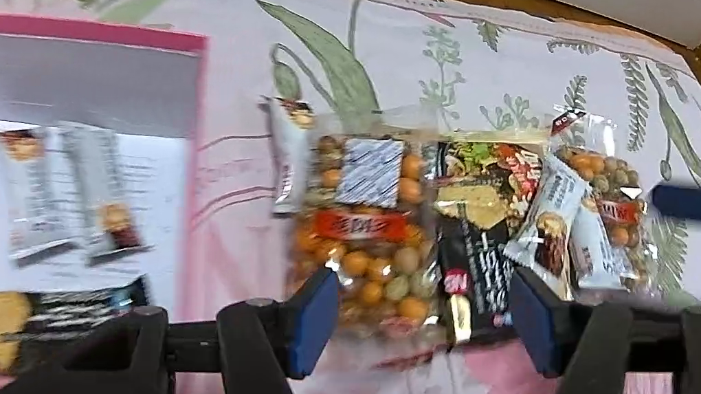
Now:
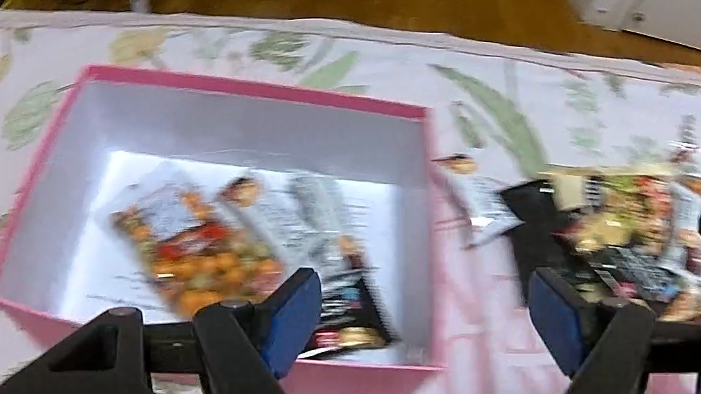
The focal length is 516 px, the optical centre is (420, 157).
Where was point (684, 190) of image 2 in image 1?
[560, 165]
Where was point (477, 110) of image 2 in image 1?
[301, 54]
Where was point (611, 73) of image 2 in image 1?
[487, 22]
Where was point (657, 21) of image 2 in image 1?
out of view
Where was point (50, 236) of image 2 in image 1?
out of view
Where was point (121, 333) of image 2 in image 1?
on the gripper
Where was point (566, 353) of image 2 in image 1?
on the gripper
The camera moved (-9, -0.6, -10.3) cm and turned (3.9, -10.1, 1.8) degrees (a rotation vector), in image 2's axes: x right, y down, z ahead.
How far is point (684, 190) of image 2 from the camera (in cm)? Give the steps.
In image 1: (560, 165)
Lens distortion: too large to triangulate
Estimated depth: about 46.9 cm
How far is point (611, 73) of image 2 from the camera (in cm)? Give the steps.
In image 1: (487, 22)
Lens distortion: too large to triangulate
Estimated depth: about 66.4 cm
